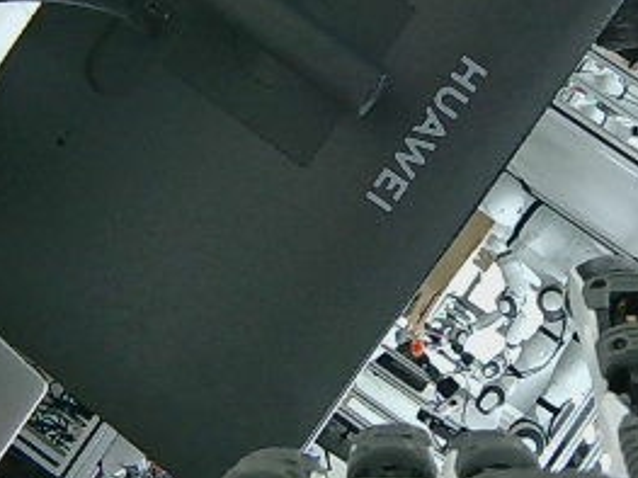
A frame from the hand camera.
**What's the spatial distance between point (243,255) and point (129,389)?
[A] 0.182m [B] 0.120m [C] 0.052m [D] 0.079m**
[B] 0.120m

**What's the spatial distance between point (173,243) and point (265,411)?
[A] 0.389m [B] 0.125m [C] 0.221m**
[B] 0.125m

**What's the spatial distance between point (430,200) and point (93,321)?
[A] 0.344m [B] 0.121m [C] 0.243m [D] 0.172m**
[C] 0.243m

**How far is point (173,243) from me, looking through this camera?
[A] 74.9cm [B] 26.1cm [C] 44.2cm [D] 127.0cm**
[A] 74.9cm

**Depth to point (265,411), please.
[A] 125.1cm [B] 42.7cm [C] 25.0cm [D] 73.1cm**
[D] 73.1cm

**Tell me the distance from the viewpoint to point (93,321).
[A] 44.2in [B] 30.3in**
[B] 30.3in

